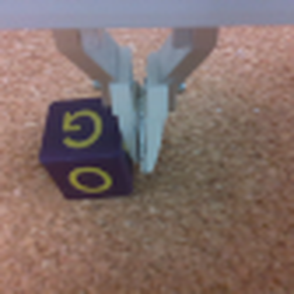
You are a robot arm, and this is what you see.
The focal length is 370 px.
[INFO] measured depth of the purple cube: 22.4 cm
